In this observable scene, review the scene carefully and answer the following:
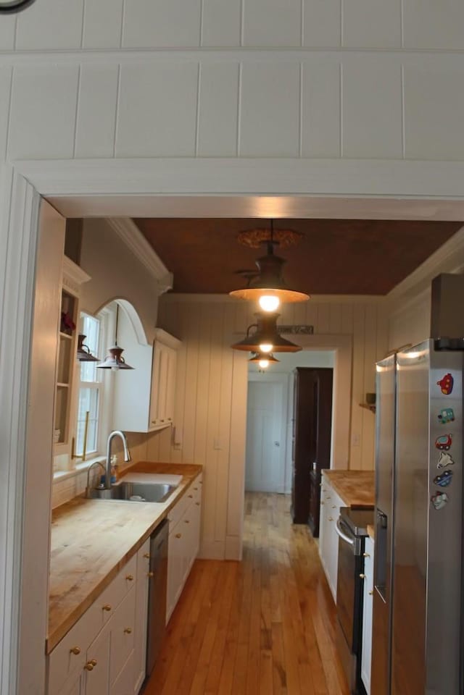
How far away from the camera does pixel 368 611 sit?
2781 millimetres

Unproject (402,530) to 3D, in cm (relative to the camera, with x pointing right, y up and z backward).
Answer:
(67, -72, -208)

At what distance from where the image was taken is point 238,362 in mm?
5520

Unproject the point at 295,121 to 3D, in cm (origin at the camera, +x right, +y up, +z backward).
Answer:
(14, 49, -116)

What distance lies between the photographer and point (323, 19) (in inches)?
46.9

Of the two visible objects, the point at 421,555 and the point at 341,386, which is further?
the point at 341,386

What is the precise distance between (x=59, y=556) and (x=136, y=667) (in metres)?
0.89

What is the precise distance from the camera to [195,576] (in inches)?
191

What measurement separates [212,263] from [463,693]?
3.23 meters

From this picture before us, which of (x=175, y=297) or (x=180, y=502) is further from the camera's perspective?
(x=175, y=297)

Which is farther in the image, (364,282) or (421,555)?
(364,282)

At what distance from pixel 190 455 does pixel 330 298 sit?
2194mm

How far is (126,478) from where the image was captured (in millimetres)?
4289

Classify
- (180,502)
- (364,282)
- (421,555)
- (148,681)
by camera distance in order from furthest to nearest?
1. (364,282)
2. (180,502)
3. (148,681)
4. (421,555)

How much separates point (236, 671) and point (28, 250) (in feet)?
9.88

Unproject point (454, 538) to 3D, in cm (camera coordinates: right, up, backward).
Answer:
(74, -64, -175)

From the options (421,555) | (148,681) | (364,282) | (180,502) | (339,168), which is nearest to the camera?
(339,168)

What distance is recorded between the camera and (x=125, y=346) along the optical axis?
4.52 m

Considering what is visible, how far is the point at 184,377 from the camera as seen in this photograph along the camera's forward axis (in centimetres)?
557

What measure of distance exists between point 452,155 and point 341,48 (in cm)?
34

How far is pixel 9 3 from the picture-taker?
2.51 feet

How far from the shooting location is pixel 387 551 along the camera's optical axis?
227 centimetres

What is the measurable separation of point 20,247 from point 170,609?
126 inches
